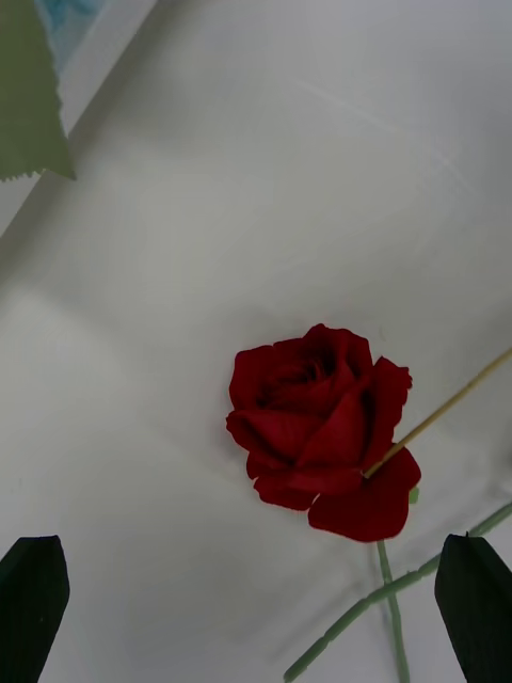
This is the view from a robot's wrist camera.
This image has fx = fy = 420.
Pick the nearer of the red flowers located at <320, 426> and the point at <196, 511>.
red flowers located at <320, 426>
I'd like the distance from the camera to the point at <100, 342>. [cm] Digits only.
20.8
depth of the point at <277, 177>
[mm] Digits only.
204
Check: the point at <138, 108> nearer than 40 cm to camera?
Yes
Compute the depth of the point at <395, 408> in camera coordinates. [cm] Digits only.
16.9
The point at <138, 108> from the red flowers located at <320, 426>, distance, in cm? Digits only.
16.3
